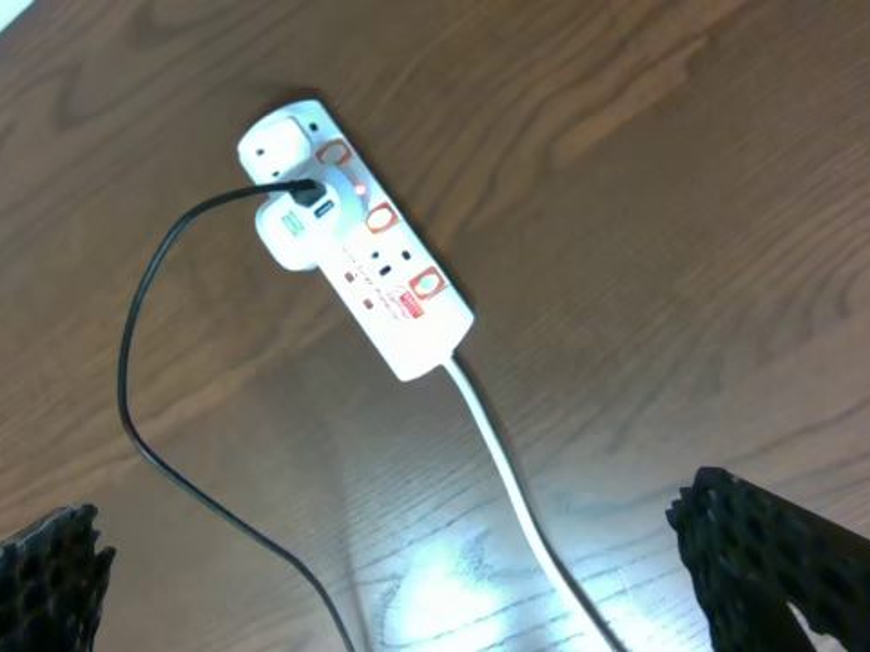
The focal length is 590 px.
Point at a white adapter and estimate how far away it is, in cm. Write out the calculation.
Position in the image: (338, 229)
Endpoints: (256, 123), (434, 367)
Span in the image = sqrt((434 - 256)^2 + (367 - 123)^2) = 302 px
Real span ≈ 20.7 cm
Distance from the camera = focal length * real span / span in the image = 590 * 20.7 / 302 = 40.4 cm
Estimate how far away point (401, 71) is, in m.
0.41
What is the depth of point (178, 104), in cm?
44.1
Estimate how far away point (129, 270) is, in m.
0.46
